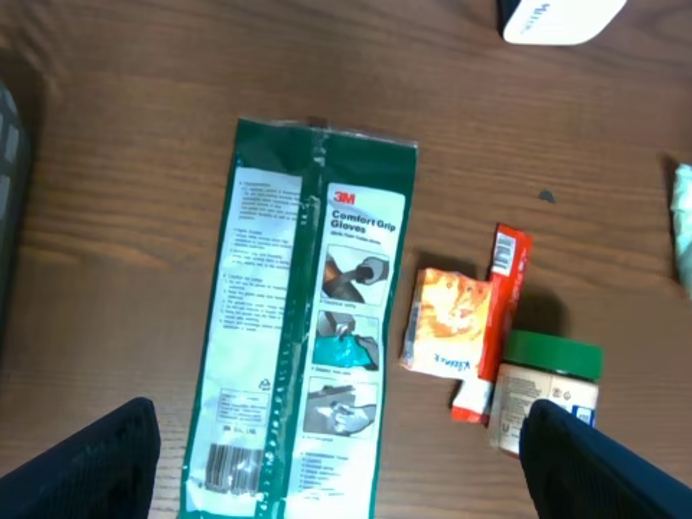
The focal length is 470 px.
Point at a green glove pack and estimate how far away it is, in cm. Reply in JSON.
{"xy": [283, 447], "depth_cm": 32.2}
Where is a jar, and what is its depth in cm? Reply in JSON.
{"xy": [552, 365], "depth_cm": 30.9}
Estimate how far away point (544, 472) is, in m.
0.085
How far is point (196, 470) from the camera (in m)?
0.316
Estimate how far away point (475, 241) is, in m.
0.376
